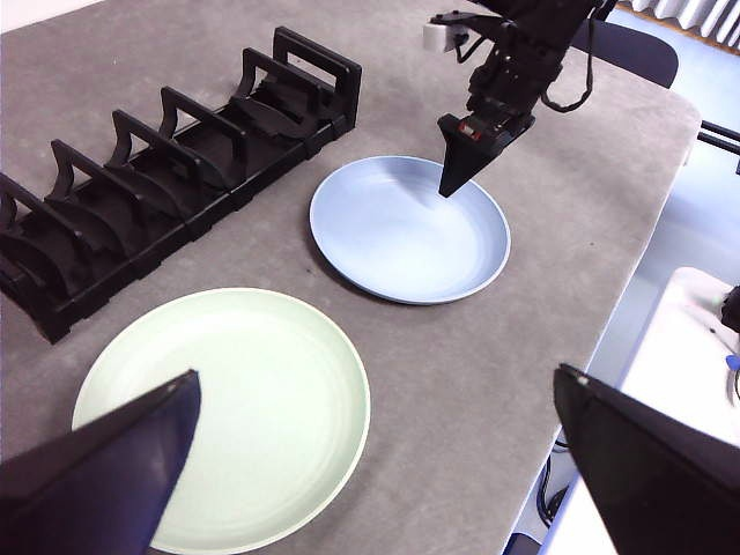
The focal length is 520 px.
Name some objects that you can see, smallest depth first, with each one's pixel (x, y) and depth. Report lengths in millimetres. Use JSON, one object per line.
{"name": "light green plate", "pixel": [283, 421], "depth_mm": 389}
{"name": "black dish rack", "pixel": [100, 229], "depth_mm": 450}
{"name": "light blue plate", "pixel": [384, 223], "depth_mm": 540}
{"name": "black chair", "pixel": [648, 57], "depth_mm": 1560}

